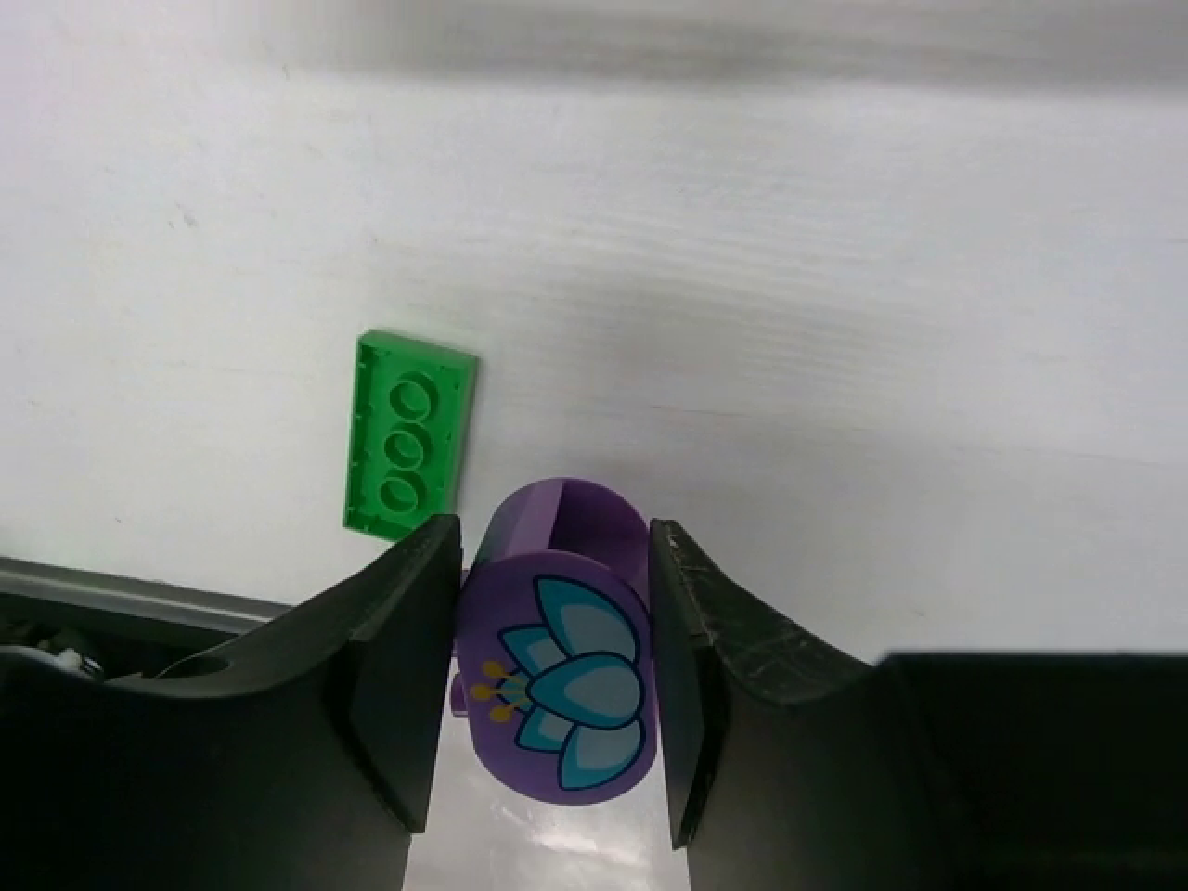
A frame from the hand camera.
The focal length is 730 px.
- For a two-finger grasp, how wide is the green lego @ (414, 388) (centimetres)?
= 3.4
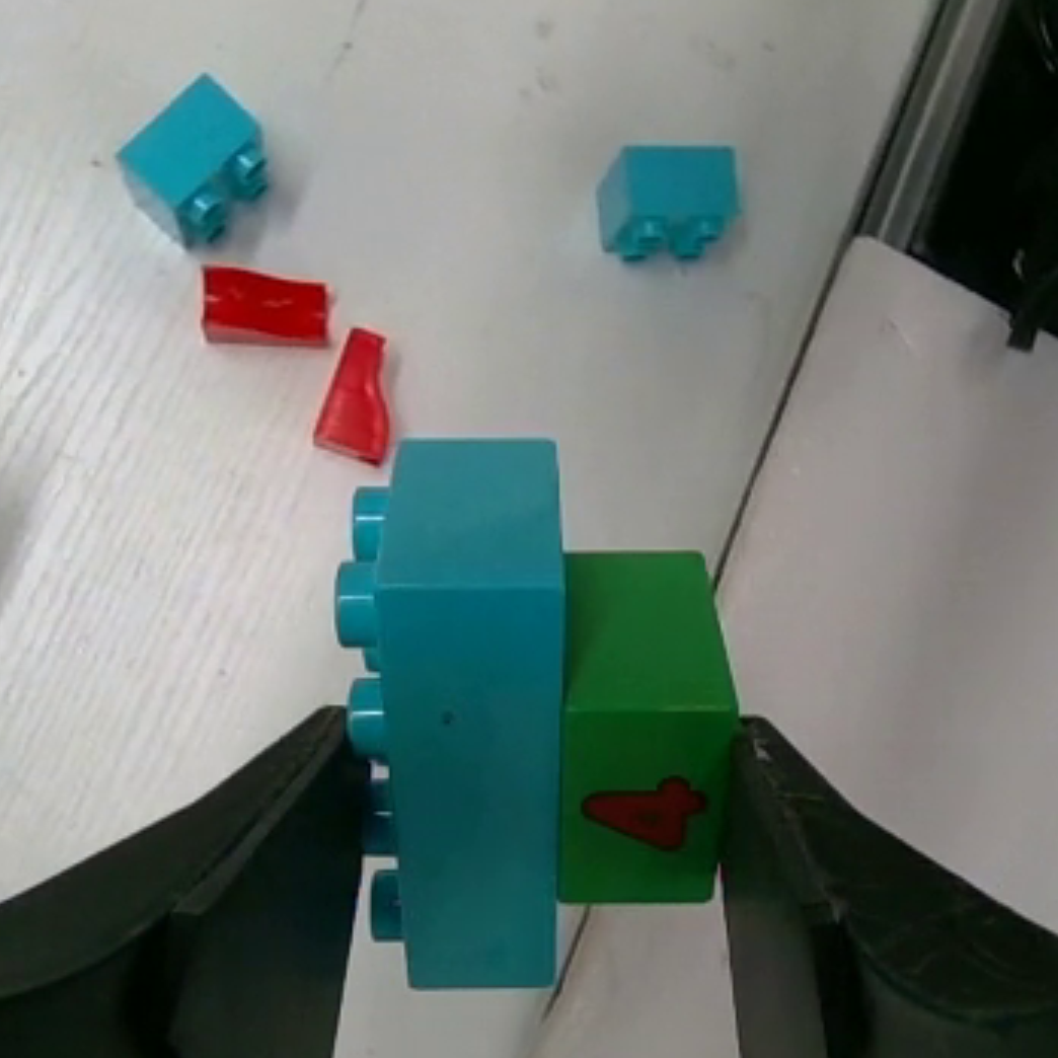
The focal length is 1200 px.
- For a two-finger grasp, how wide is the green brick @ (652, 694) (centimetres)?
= 1.9
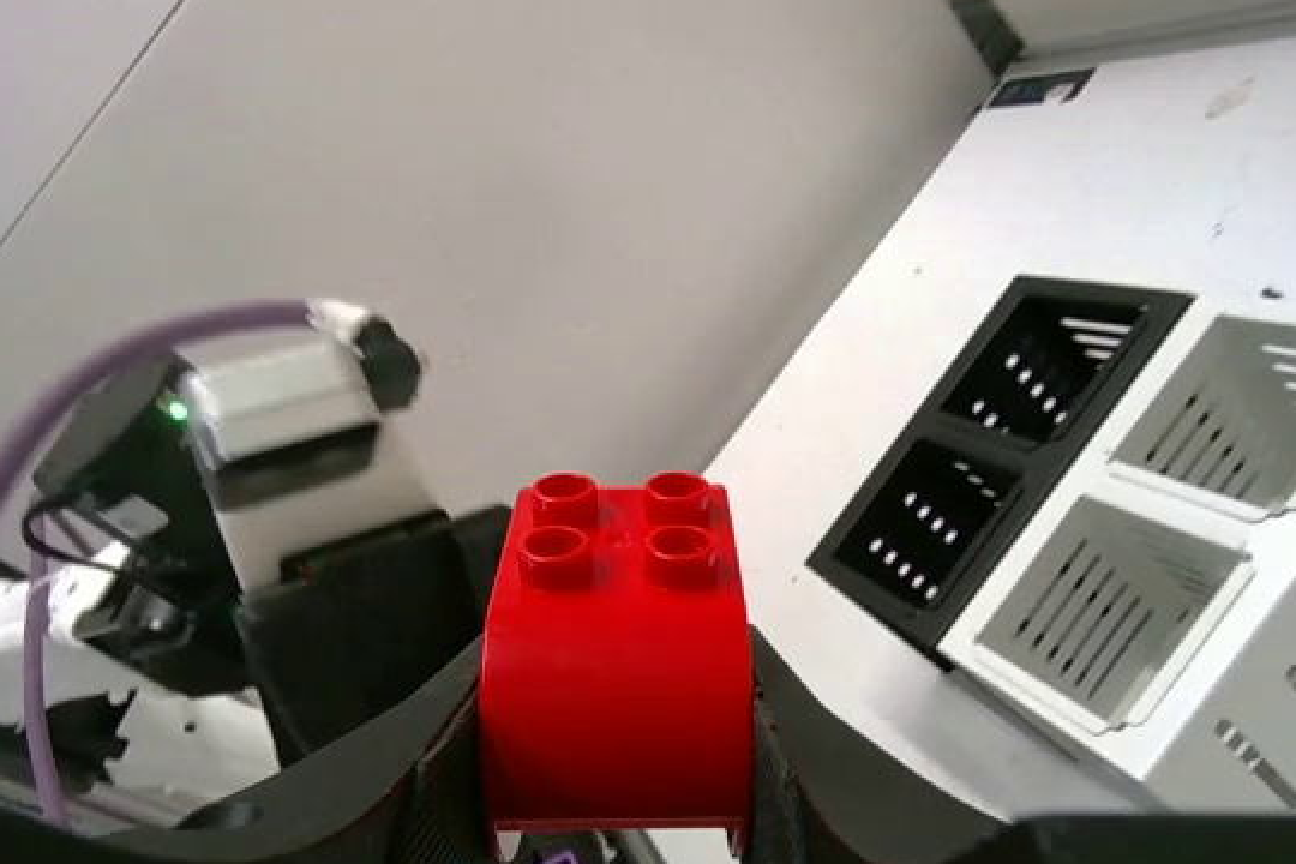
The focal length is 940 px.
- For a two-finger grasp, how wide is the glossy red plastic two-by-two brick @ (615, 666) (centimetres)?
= 3.1
